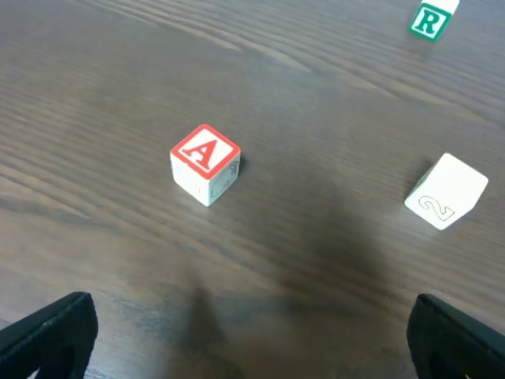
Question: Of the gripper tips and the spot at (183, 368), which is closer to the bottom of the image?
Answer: The spot at (183, 368)

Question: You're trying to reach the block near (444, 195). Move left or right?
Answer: Right

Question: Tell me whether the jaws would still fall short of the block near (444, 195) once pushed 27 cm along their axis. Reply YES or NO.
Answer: NO

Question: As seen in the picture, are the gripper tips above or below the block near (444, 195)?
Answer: Below

